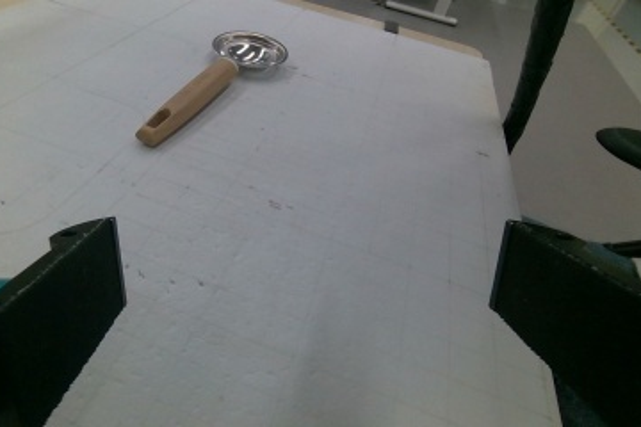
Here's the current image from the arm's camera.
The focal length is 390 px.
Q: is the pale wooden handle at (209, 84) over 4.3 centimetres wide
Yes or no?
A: No.
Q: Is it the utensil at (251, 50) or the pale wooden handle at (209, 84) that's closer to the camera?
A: The pale wooden handle.
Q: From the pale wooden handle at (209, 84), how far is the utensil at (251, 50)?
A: 9.5 centimetres.
